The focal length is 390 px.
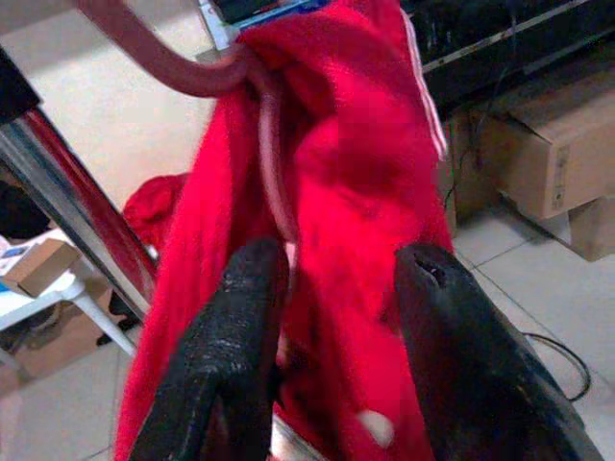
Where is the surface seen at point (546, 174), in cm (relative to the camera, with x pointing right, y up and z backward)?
(50.1, 12.2, -82.3)

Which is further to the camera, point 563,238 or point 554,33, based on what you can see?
point 563,238

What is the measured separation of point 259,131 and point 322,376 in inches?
2.91

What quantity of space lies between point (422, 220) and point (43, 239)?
1139mm

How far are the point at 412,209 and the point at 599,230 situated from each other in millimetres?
1067

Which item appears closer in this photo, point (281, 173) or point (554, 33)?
point (281, 173)

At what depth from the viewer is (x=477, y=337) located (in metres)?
0.063

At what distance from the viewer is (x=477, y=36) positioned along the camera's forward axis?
1.829 ft

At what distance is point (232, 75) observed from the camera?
9.2cm

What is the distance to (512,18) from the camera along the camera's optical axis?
55.0 cm

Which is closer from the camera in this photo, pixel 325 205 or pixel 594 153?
pixel 325 205

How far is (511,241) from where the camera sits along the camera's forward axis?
1123 mm

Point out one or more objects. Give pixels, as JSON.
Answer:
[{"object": "red hanger", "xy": [274, 167]}]

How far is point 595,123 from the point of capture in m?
0.775

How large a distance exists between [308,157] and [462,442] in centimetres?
7.7

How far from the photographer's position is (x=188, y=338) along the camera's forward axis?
6.2 centimetres

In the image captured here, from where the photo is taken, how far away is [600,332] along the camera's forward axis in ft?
2.821

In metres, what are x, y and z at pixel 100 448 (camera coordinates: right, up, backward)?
(-0.560, -0.579, -1.045)
